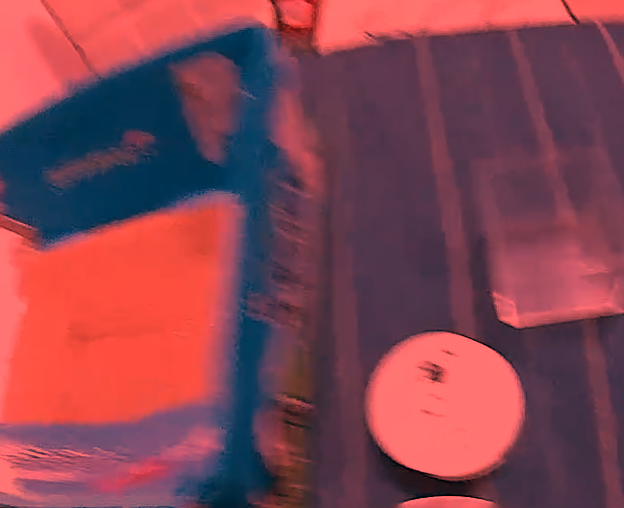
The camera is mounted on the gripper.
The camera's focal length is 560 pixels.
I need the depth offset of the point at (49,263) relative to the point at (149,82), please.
0.11 m.

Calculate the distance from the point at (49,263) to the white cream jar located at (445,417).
0.35 m.

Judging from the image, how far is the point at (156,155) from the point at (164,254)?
0.07 m.

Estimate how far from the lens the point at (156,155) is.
0.37 m.

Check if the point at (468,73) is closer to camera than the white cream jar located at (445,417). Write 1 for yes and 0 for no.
0

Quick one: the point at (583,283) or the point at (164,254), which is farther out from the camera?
The point at (164,254).

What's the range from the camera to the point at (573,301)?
0.27 m.

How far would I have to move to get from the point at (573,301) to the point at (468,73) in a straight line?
0.18 m.

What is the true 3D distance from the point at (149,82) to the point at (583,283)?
0.28 m.

